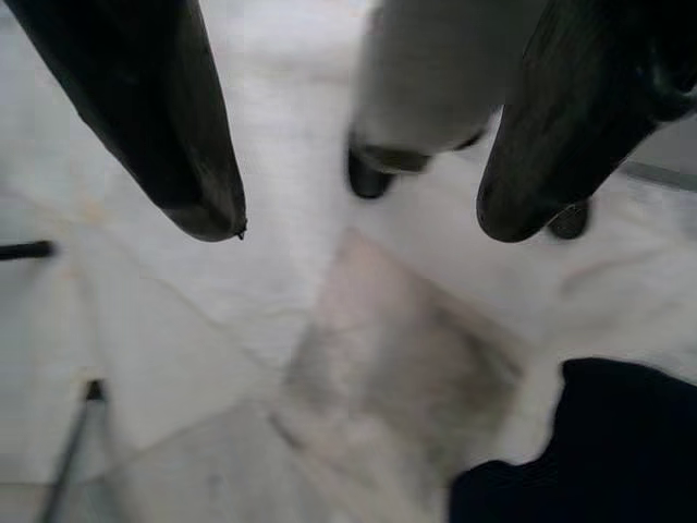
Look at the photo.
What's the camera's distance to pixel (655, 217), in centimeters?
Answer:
60.0 centimeters
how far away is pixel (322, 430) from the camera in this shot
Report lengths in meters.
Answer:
0.596 meters
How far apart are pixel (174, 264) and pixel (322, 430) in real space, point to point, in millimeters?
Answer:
306 millimeters
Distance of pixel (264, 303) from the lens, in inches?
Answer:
23.4 inches
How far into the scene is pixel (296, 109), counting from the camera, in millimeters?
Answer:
585 millimeters
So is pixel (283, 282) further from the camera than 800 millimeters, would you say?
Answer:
No
